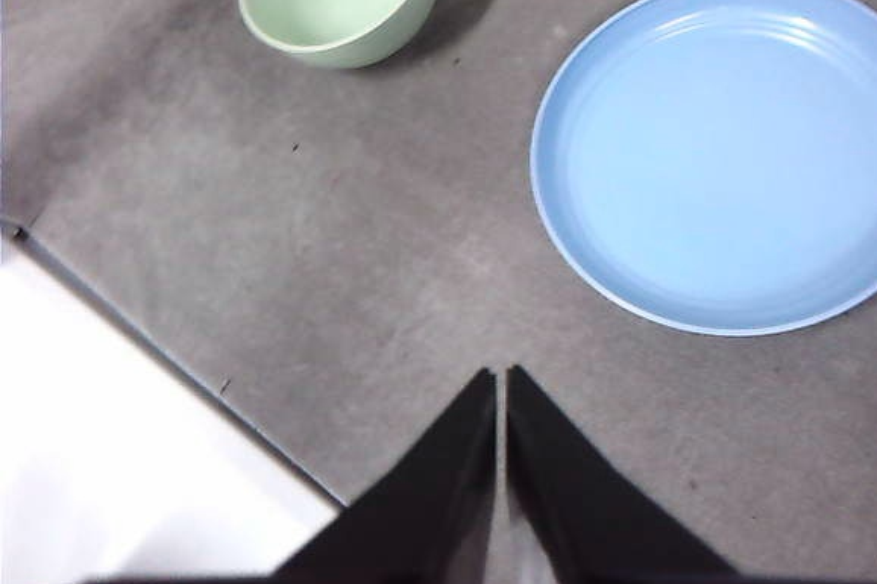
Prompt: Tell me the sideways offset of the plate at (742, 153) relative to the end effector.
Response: Right: 0.13 m

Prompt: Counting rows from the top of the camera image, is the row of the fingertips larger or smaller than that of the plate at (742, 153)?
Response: Larger

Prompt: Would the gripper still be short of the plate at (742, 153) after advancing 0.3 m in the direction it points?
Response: No

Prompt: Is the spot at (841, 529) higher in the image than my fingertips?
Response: No

